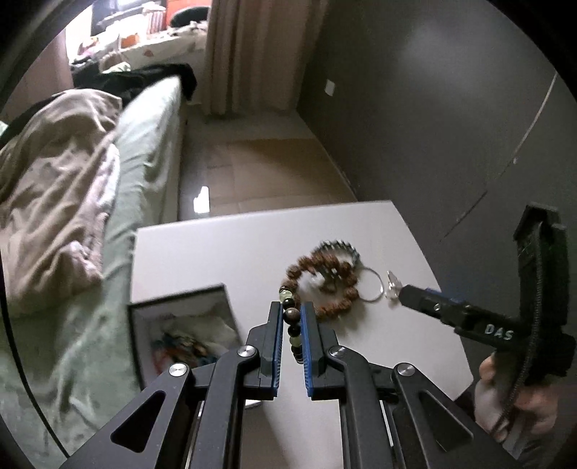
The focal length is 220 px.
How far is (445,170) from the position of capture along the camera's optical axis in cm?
54.1

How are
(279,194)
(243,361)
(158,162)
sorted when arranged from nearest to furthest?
(243,361)
(158,162)
(279,194)

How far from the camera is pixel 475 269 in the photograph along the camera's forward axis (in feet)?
1.602

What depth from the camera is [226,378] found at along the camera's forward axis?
0.062 meters

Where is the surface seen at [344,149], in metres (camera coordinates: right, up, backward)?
(0.283, 0.531, -1.054)

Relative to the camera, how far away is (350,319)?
0.845 feet

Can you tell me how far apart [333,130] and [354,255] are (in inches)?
42.13

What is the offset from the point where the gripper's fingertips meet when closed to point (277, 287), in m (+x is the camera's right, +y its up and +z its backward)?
(-0.015, -0.010, -0.135)

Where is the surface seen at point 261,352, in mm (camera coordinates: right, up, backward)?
(-11, -40, -80)

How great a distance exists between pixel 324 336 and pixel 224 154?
1.187 m

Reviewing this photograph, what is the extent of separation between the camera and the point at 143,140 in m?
0.407

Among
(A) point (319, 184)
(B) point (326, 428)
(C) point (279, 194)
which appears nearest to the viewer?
(B) point (326, 428)

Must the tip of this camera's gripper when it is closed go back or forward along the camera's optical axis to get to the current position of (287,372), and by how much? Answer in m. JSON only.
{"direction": "forward", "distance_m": 0.083}

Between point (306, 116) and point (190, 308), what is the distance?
1.549 meters

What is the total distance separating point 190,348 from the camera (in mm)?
194

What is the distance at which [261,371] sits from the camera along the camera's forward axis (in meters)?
0.072

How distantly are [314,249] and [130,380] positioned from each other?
296mm

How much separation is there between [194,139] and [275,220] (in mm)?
1166

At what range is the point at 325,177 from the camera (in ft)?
3.572

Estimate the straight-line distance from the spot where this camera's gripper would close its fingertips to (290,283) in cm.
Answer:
12.2

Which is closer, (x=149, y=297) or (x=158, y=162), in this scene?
(x=149, y=297)

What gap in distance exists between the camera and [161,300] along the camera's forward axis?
0.586 feet

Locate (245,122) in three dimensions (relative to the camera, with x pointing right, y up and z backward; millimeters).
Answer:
(-304, 866, -1297)

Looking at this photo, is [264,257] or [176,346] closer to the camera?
[176,346]

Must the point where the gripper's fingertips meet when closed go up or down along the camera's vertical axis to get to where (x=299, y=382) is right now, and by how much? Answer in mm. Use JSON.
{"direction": "down", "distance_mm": 107}

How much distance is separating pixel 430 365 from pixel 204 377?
0.298 metres

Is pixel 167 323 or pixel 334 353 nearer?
pixel 334 353
